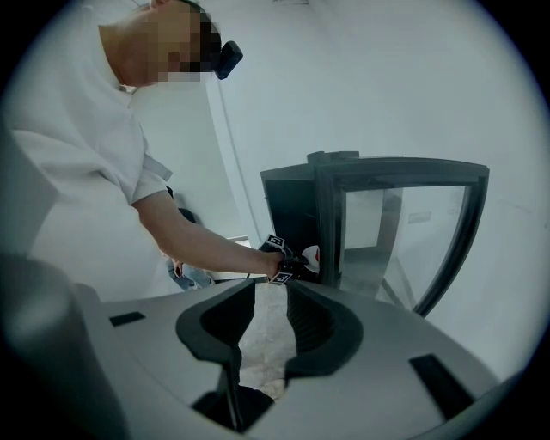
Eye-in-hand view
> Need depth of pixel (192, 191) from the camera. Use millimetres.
1093 mm.
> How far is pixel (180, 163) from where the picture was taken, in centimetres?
99.5 cm.
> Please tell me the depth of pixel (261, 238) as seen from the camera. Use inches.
42.3 in.
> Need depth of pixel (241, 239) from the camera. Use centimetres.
125.0 cm.
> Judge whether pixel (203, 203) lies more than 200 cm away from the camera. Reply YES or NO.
NO.
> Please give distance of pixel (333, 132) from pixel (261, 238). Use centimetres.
95.5 cm.
